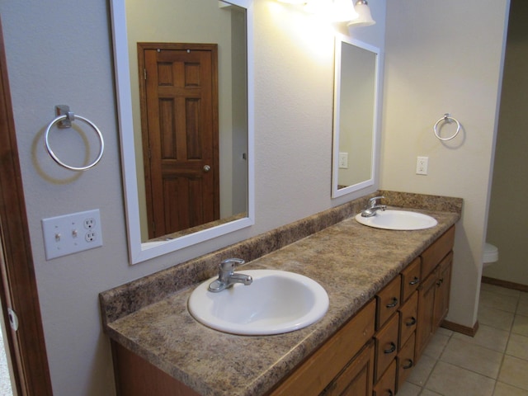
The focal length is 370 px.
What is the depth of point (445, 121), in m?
2.316
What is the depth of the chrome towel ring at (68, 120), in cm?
91.0
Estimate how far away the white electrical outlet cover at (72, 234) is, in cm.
95.6
